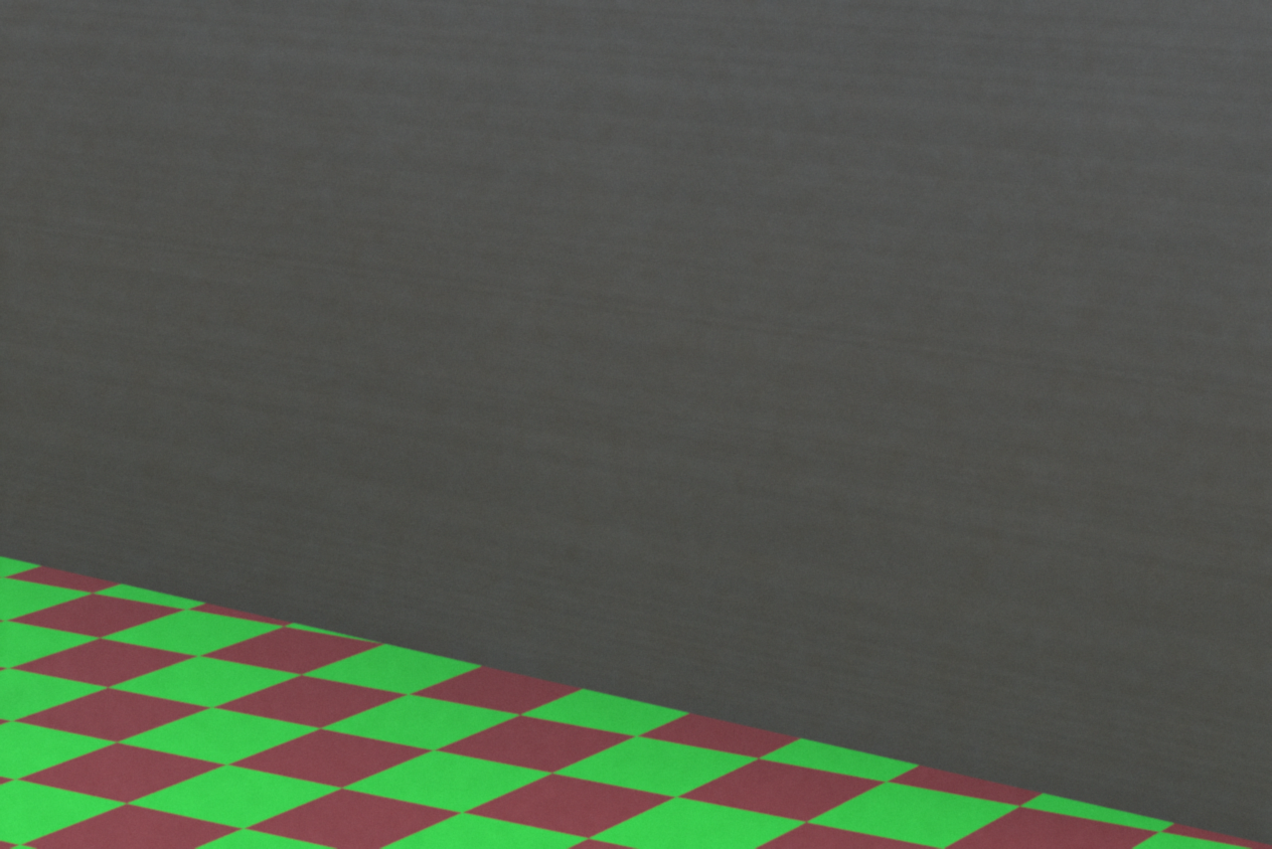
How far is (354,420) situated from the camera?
458 mm

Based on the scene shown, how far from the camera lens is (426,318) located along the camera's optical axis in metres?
0.447

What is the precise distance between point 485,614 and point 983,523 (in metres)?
0.079

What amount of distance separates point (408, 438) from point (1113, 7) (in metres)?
0.119

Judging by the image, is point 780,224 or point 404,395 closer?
point 780,224

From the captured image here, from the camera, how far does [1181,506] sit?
0.378m

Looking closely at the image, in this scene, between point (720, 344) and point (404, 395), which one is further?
point (404, 395)

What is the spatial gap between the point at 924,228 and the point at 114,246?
0.134m

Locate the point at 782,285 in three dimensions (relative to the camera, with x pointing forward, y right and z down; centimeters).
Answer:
(40.9, 1.7, -1.6)

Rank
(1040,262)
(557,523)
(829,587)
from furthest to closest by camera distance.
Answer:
(557,523), (829,587), (1040,262)

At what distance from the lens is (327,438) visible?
46.2cm

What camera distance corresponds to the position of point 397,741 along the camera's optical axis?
420 mm

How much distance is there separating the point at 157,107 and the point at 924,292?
12.5cm

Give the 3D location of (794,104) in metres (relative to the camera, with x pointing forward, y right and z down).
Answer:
(0.403, 0.018, -0.036)

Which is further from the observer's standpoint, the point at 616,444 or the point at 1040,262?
the point at 616,444

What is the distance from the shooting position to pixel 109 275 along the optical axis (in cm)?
48.5

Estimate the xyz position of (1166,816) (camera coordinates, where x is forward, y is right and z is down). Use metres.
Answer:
(0.386, 0.056, 0.042)

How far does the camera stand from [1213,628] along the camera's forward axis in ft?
1.241

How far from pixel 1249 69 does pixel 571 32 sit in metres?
0.091

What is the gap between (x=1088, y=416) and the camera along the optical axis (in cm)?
38.4

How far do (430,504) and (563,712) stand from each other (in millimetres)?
37

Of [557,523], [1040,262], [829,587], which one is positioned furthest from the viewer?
[557,523]

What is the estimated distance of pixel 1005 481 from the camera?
393 millimetres
